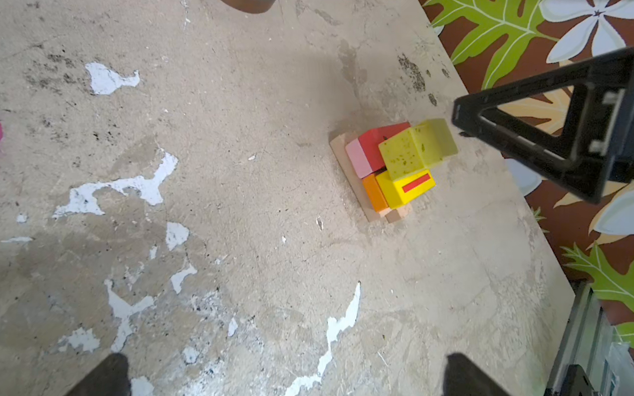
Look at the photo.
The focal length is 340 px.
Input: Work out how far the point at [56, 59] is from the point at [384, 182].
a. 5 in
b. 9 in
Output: b. 9 in
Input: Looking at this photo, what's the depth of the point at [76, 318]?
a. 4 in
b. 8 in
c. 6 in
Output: c. 6 in
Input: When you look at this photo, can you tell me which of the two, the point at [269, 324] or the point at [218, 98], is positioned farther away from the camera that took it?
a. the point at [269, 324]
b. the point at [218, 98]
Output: b. the point at [218, 98]
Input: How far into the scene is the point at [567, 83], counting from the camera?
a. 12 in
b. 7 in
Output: b. 7 in
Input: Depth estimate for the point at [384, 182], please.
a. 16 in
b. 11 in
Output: b. 11 in
